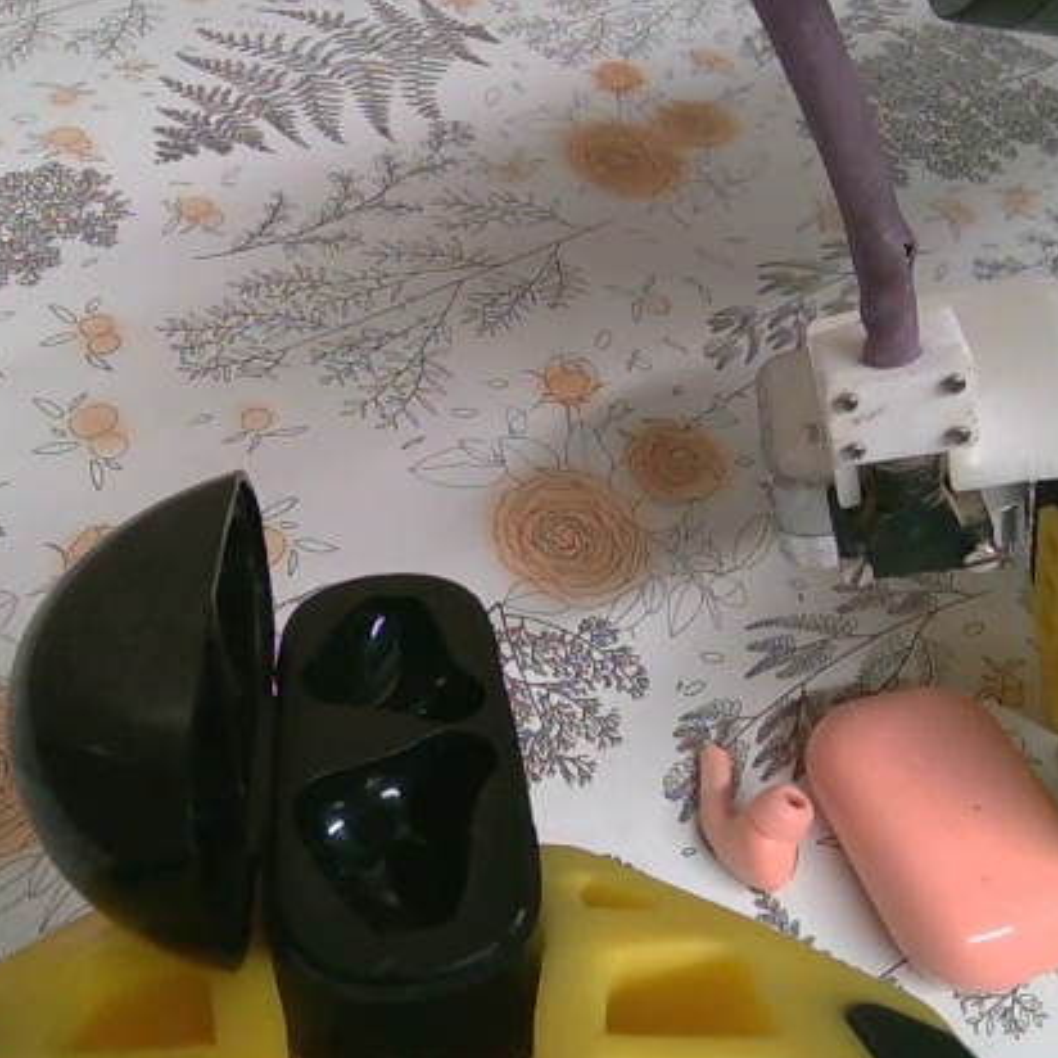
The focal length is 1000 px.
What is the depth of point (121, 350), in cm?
28.4
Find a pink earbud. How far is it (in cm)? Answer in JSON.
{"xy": [751, 820], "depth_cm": 20.0}
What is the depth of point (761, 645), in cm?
24.2
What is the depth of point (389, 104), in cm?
36.9
